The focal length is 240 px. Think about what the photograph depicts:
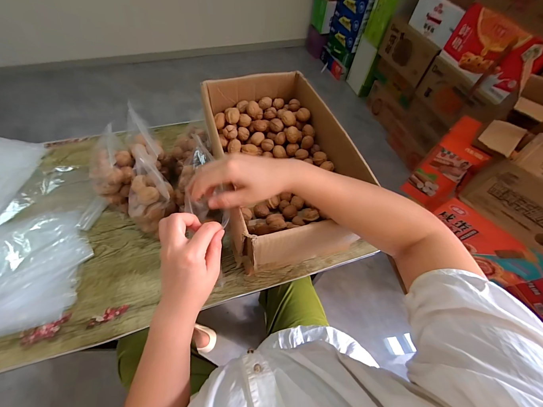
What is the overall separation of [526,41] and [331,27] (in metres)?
1.662

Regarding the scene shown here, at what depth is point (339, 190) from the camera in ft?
1.051

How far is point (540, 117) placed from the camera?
609 millimetres

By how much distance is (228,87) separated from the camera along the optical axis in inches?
22.28

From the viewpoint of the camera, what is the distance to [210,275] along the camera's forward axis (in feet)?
1.018

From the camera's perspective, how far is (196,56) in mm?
2062

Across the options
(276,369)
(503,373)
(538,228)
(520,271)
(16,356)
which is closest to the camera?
(503,373)

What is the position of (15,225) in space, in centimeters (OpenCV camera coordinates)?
(-55.1, 4.7, 50.8)

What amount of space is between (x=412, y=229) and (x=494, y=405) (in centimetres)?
18.3

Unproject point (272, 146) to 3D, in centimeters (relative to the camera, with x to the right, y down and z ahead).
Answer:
(0.2, -13.9, 57.9)

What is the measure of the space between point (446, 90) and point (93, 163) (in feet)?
5.652

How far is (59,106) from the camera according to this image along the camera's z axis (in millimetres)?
1773

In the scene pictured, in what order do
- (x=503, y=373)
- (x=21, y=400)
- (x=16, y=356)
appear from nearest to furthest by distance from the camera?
(x=503, y=373), (x=16, y=356), (x=21, y=400)

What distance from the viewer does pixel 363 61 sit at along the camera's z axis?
204.5cm

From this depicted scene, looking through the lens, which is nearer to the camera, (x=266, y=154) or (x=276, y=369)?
(x=276, y=369)

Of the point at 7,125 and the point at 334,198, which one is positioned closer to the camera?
the point at 334,198

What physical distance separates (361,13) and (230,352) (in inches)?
99.88

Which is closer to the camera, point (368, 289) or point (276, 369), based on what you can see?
point (276, 369)

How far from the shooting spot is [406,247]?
1.033ft

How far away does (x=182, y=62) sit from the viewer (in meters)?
2.070

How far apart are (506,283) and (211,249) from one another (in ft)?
3.162

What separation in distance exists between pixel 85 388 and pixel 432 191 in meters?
1.646

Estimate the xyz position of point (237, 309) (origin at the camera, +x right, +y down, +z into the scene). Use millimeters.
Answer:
(-161, 504, 1115)
